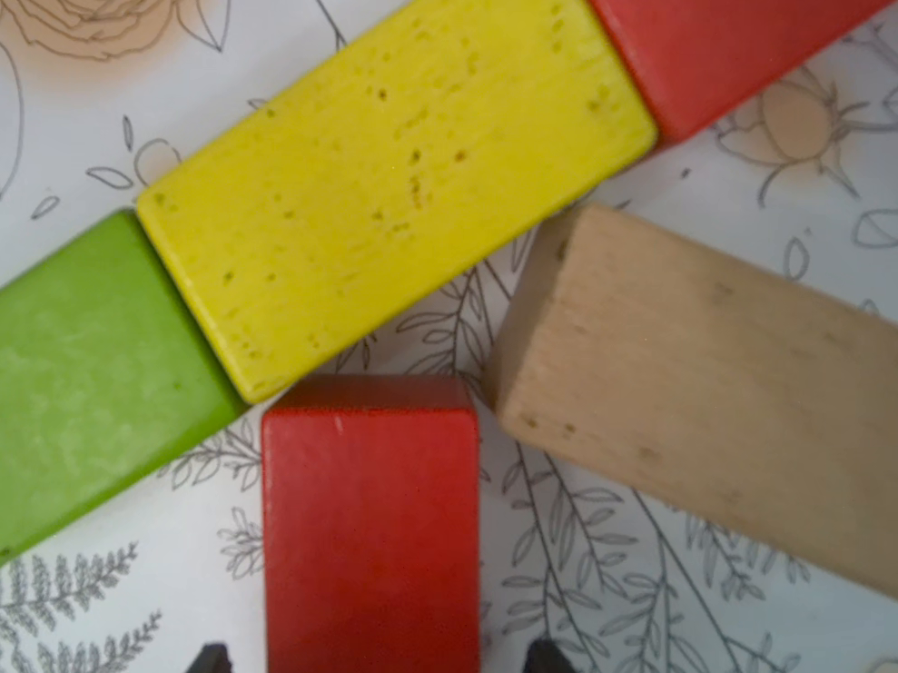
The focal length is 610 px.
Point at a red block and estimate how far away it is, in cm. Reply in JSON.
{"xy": [372, 534], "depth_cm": 8.0}
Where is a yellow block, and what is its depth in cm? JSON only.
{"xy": [395, 157], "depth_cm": 7.7}
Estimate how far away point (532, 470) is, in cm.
10.7
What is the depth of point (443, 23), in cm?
7.4
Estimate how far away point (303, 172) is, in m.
0.078
